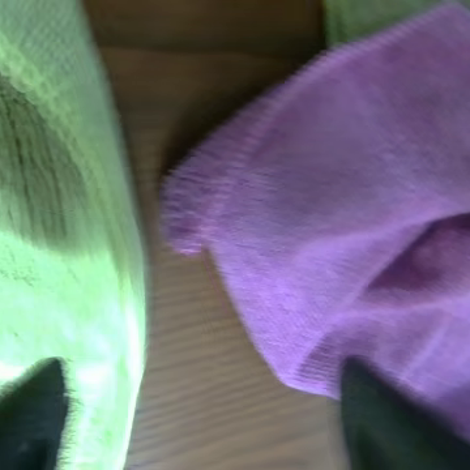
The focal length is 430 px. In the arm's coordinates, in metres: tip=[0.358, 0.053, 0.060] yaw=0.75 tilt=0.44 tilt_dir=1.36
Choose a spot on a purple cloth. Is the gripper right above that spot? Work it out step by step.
Purple cloth: at (410, 223)
Where the gripper would land: (132, 295)
Gap right in the image ≈ 0.100 m
Gap up in the image ≈ 0.027 m
Image right, in the arm's axes = (cos(yaw), sin(yaw)) = (cos(0.75), sin(0.75)) = (0.732, 0.682)
Image up, in the arm's axes = (-sin(yaw), cos(yaw)) = (-0.682, 0.732)
Move = gap right · image right + gap up · image up = 0.100 · (0.732, 0.682) + 0.027 · (-0.682, 0.732) = (0.055, 0.088) m
Target = tip + move = (0.358, 0.053) + (0.055, 0.088) = (0.413, 0.141) m
Length of the move = √(0.055² + 0.088²) = 0.104 m
Lined up (within 0.02 m)? 0.104 ≥ 0.02, so no
